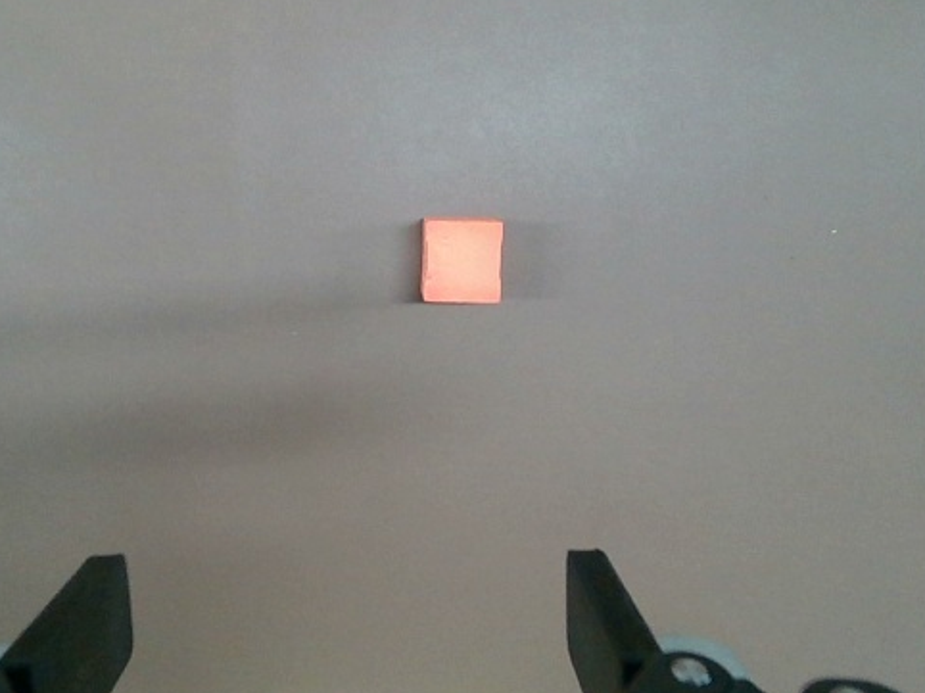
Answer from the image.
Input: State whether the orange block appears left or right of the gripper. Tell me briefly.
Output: Aligning the TCP with the orange block requires a shift to the right.
